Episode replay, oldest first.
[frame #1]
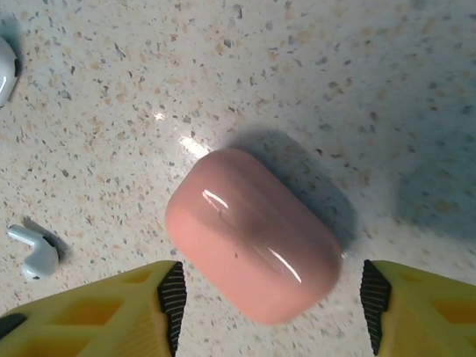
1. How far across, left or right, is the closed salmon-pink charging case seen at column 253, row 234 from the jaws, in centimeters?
Left: 0.6 centimetres
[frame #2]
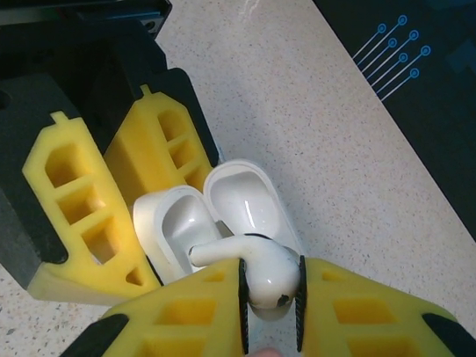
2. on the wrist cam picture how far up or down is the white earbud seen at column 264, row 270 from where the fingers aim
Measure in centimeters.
Up: 1.0 centimetres
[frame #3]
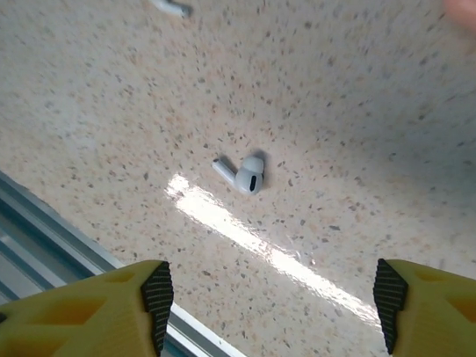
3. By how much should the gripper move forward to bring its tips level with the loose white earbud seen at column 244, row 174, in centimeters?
9.6 centimetres
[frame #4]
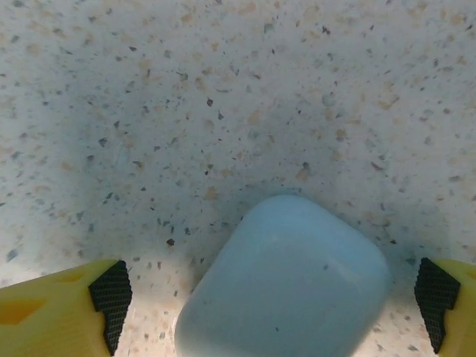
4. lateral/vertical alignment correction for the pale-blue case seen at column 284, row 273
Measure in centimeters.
Right: 0.3 centimetres, up: 0.6 centimetres
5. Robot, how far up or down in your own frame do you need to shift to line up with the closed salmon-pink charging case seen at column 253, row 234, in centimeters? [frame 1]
Up: 0.3 centimetres
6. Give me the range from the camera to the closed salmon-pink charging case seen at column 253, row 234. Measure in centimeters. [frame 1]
10.4 centimetres
